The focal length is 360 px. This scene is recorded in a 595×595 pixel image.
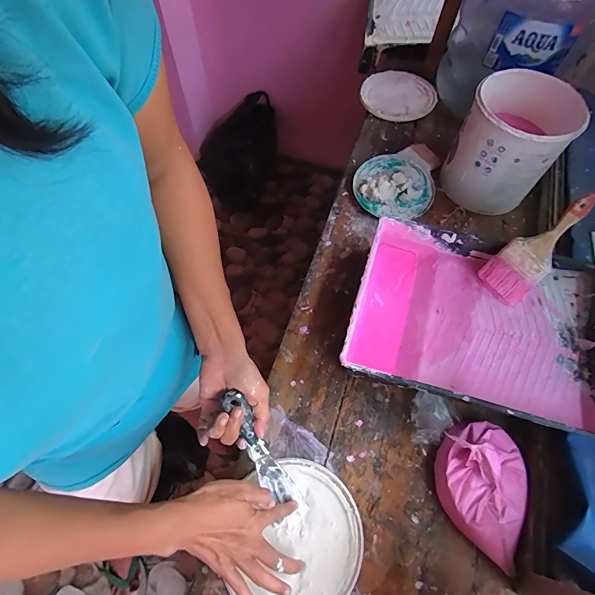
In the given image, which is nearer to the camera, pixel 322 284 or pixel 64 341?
pixel 64 341

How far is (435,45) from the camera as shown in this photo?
0.85 meters

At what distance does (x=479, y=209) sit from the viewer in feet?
2.38

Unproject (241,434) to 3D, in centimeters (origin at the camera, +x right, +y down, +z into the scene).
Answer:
(-6.7, 16.1, 43.0)

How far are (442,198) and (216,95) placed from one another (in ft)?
3.93

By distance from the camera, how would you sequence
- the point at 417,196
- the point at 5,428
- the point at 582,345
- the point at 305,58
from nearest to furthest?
the point at 5,428 < the point at 582,345 < the point at 417,196 < the point at 305,58

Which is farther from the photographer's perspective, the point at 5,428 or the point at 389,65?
the point at 389,65

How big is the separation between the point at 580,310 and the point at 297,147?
1.35 meters

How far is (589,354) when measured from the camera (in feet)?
1.71

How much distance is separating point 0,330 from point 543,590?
1.895ft

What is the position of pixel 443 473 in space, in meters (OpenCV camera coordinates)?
(0.194, 0.234, 0.484)

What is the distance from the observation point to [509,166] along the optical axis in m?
0.62

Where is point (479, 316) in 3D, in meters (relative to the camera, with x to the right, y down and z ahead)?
(0.287, 0.030, 0.575)

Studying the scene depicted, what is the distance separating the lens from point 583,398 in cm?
49.8

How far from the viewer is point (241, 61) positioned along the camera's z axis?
4.819ft

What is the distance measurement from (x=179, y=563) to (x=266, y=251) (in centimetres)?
109.0

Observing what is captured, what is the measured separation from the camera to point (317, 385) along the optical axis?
1.849 feet

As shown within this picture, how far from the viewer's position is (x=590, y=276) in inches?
22.50

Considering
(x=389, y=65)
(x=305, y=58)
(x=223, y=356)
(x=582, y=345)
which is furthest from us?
(x=305, y=58)

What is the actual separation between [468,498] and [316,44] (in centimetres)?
148.4

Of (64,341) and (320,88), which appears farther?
(320,88)

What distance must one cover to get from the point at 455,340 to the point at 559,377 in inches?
5.60

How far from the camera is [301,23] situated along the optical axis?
1.33 metres
